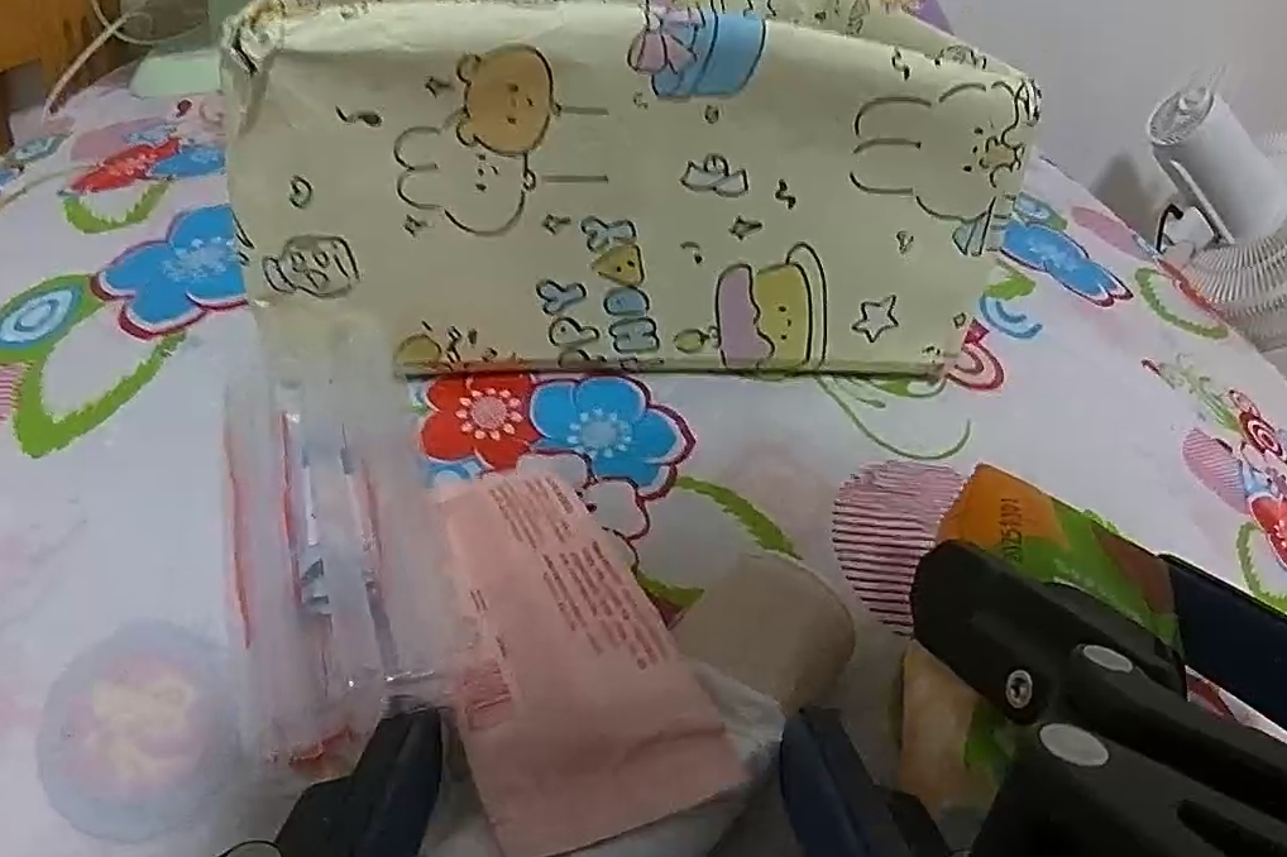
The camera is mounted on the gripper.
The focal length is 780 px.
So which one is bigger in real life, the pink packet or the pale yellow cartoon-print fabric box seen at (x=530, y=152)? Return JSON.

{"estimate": "pale yellow cartoon-print fabric box"}

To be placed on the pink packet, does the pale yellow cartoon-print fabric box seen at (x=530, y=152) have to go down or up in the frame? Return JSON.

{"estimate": "down"}

